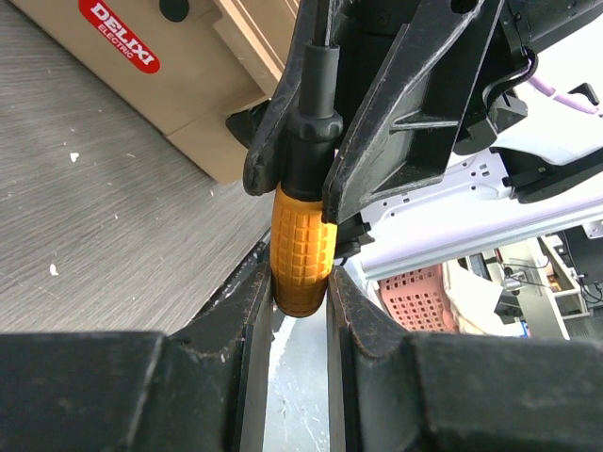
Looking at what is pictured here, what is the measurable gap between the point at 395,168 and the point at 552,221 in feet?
2.576

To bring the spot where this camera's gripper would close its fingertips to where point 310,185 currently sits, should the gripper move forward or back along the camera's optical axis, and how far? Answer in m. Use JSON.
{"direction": "back", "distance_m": 0.040}

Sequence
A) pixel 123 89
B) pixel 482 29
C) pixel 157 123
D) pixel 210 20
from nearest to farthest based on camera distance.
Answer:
pixel 482 29, pixel 210 20, pixel 123 89, pixel 157 123

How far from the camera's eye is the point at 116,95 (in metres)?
0.390

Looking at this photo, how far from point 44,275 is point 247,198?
32.1 centimetres

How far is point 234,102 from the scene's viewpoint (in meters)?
0.372

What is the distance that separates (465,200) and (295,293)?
421mm

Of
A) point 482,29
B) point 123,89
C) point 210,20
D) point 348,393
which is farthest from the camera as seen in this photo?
point 123,89

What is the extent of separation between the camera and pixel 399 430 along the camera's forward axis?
49 mm

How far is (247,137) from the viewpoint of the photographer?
36.6 cm

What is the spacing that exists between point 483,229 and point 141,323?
751 millimetres

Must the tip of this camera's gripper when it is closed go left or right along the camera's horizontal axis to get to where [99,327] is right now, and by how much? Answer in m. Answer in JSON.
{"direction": "left", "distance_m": 0.160}

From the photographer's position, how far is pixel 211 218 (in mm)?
468

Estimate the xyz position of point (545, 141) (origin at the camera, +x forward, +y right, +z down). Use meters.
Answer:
(0.358, 0.239, -0.084)

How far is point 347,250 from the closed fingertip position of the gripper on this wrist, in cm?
40.0

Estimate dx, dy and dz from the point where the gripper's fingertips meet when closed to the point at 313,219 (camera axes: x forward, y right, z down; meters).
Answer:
(-0.036, 0.006, -0.019)

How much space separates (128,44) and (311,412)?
0.499m

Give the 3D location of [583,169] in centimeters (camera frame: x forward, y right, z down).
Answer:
(40.0, 30.9, -6.4)

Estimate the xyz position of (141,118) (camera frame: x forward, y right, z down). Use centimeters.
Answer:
(41.3, -18.0, -12.3)

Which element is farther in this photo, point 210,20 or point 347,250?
point 347,250

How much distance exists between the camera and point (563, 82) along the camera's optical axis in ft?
1.949

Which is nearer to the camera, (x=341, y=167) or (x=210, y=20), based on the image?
(x=341, y=167)

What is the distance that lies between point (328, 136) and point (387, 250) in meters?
0.843

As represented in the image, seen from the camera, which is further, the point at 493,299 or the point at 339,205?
the point at 493,299

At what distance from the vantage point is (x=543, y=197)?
457 mm

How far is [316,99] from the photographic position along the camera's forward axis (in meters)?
0.098

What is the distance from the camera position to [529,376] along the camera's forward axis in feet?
0.107
